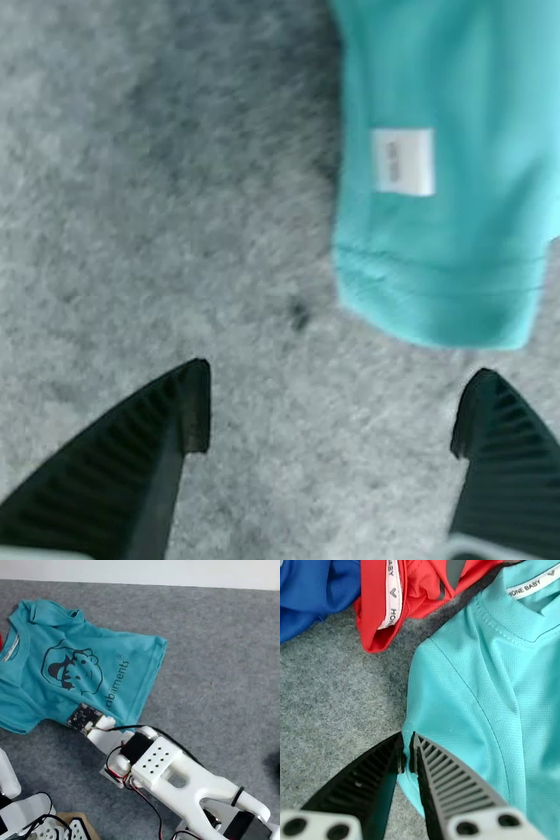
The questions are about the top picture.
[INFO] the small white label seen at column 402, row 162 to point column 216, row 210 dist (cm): 5.2
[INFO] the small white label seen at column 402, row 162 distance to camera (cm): 15.5
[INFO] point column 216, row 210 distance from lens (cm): 16.3
